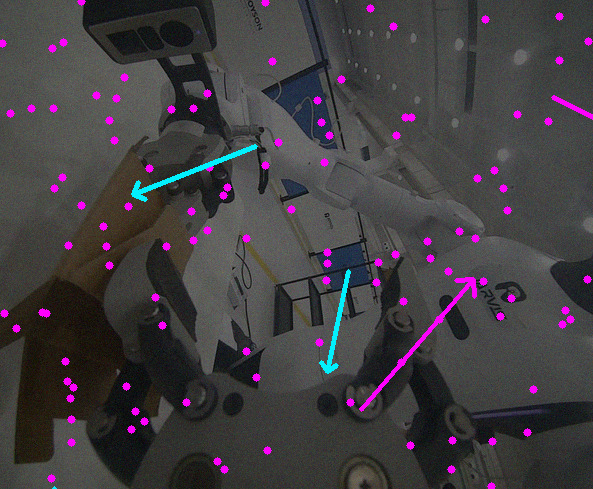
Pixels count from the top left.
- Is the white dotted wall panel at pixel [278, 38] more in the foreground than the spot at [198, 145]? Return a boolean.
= false
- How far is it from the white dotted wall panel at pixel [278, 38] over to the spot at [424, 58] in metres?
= 3.74
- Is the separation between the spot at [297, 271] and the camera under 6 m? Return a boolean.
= true
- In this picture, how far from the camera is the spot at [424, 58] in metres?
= 4.00
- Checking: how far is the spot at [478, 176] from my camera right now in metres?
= 3.96
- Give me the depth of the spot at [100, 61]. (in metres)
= 0.30
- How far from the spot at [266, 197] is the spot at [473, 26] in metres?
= 4.06
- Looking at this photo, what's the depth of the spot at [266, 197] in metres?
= 3.04
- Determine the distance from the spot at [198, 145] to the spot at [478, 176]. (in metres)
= 5.47
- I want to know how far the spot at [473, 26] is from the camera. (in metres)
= 2.88
